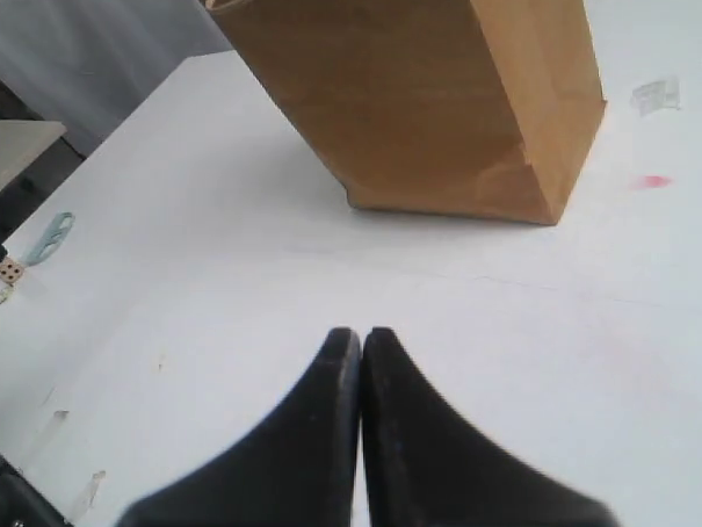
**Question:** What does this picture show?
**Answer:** A dark two-fingered gripper points over a white tabletop with a brown paper bag or box standing on it, and a few small items lie near the left edge.

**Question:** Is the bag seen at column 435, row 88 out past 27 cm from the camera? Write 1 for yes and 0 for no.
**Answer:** 1

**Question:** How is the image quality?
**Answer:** The scene is brightly lit, but the image is somewhat soft and lacks fine detail.

